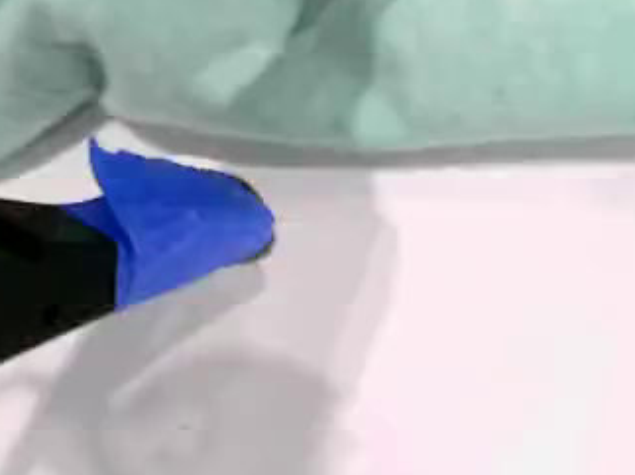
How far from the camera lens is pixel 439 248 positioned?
148 mm

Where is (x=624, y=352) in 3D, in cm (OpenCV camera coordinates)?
(4.7, 2.0, 13.0)

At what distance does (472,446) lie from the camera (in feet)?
0.458

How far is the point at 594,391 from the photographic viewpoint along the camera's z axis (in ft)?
0.432

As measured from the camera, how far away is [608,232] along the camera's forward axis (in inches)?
5.28

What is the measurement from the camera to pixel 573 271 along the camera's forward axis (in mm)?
136

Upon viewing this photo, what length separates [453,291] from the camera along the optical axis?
0.145 meters

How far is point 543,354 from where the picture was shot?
13.6cm

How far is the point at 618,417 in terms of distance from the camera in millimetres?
129

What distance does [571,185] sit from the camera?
13.8 centimetres
